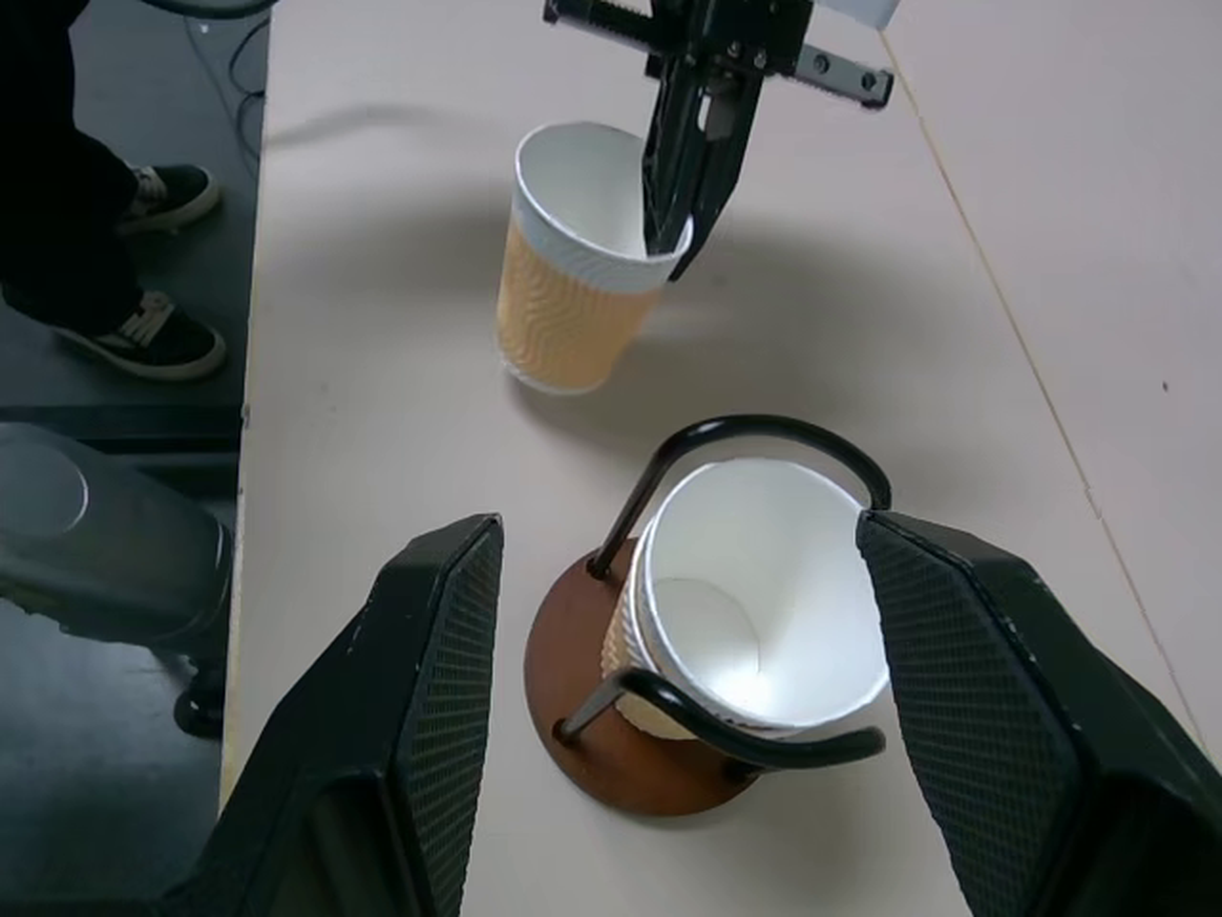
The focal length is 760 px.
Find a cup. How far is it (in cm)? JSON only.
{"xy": [583, 281], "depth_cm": 27.1}
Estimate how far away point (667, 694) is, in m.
0.17
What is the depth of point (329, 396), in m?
0.32
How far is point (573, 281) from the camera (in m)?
0.27
